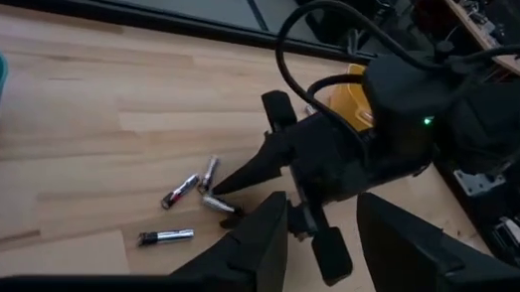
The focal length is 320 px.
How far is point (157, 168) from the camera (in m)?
0.30
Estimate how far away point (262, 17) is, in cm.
226.6
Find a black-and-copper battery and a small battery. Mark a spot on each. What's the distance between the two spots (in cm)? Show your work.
Black-and-copper battery: at (187, 186), depth ≈ 30.3 cm
Small battery: at (149, 237), depth ≈ 25.7 cm
Offset in the image plane ≈ 4.0 cm
Depth offset = 30.3 - 25.7 = 4.6 cm
Total distance = √(offset in the image plane² + depth offset²) = √(4.0² + 4.6²) = 6.1 cm
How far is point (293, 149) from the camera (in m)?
0.28
